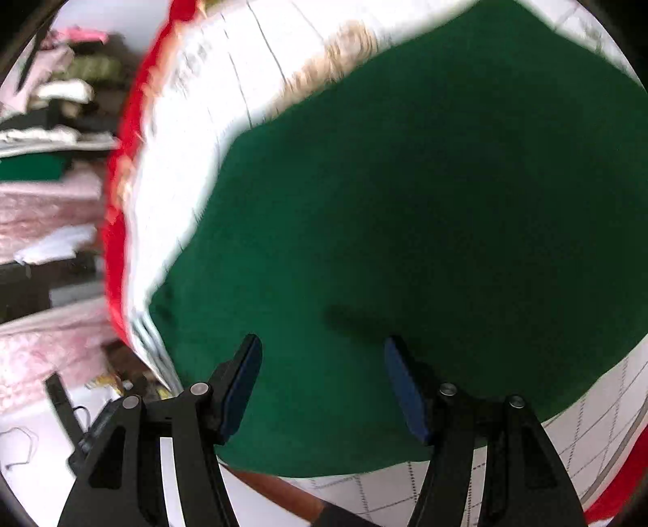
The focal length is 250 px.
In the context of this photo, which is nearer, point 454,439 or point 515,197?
point 454,439

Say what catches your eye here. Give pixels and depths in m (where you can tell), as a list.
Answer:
- gold scroll motif (340, 57)
- green garment (425, 211): 0.109 m

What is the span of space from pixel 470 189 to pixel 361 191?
0.055 meters

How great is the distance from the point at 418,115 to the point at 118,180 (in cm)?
44.8

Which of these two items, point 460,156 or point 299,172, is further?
point 299,172

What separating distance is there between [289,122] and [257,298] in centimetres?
12.0

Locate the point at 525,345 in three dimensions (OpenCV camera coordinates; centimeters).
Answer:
(10.4, 3.6, 9.1)

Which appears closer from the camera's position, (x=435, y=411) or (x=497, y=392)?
(x=435, y=411)

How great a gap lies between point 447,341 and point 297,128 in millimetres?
149

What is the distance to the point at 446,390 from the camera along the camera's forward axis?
0.073 meters

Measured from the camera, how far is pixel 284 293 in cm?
15.5

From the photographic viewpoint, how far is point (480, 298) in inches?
4.02

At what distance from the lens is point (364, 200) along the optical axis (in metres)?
0.123

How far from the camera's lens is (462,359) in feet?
0.356

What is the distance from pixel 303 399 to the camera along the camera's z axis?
0.158m

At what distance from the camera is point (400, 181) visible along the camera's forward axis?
11.2 centimetres

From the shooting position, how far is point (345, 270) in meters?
0.134

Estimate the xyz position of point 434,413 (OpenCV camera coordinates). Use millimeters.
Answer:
(37, 45, 66)
